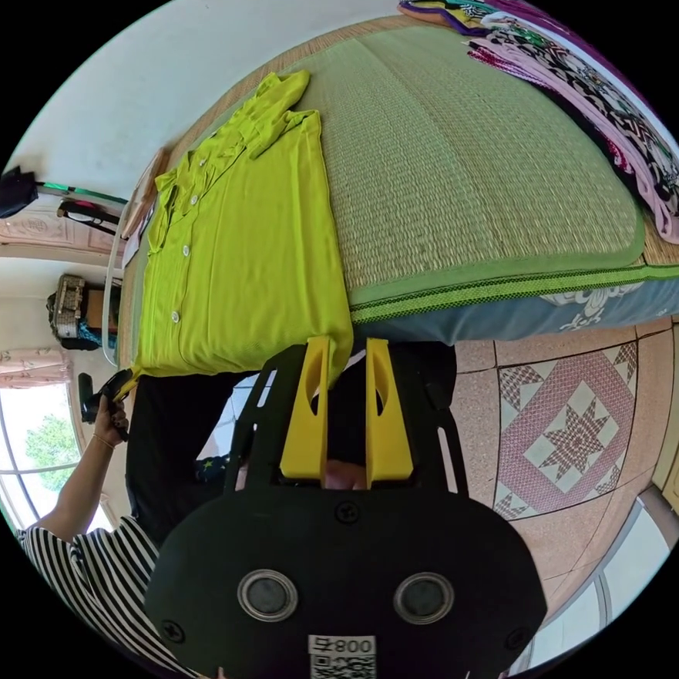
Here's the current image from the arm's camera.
Tell me how far into the scene the spot at pixel (255,310) sits, measured from the camera. (in inches) Format: JSON -> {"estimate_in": 9.1}
Quick check: how far is the spot at pixel (499,278) from the spot at pixel (340,324) in inches? Format: JSON -> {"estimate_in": 5.1}
Where along the depth axis is the spot at pixel (183,236), counting from the camera in inches? Format: JSON -> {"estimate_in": 14.6}
The spot at pixel (487,496) — depth in inches? Format: JSON -> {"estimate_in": 21.6}
